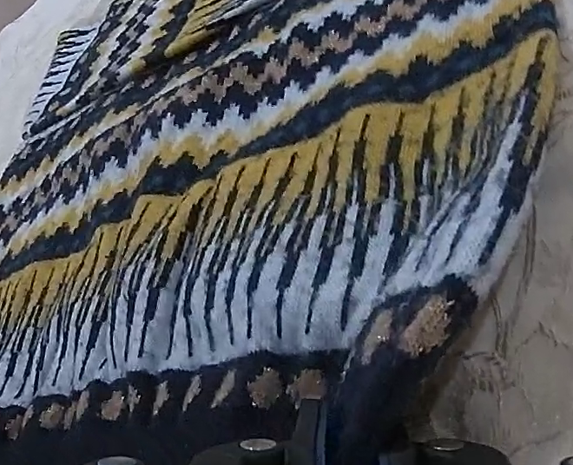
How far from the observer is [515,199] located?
15.6cm

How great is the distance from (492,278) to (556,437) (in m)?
0.041

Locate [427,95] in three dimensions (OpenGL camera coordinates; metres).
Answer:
(0.046, 0.046, -0.207)

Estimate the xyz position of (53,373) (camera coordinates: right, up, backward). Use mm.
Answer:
(-99, -58, -256)

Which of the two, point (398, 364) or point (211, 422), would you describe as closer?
point (398, 364)

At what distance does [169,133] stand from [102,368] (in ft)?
0.412

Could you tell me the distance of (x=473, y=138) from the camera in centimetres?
18.1

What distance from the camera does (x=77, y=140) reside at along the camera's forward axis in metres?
0.392

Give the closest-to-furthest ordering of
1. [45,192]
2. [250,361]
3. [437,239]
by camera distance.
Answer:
[437,239]
[250,361]
[45,192]

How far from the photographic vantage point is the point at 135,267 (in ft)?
0.844

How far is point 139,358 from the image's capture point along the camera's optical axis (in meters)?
0.224

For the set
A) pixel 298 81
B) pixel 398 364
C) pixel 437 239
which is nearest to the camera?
pixel 398 364

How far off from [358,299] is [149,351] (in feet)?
0.283

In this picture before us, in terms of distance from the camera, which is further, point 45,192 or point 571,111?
point 45,192

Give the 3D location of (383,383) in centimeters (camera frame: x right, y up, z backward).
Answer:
(1.9, -3.0, -12.5)

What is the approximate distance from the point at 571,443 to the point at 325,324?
0.076 meters

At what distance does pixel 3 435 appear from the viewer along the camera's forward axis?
10.11 inches

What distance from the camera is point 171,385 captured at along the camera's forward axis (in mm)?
207

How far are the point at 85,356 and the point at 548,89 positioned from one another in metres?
0.196

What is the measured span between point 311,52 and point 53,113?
26.2 centimetres

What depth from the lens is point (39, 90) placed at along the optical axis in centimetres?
54.3

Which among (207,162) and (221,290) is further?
(207,162)

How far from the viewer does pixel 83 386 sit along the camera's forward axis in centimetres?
23.7
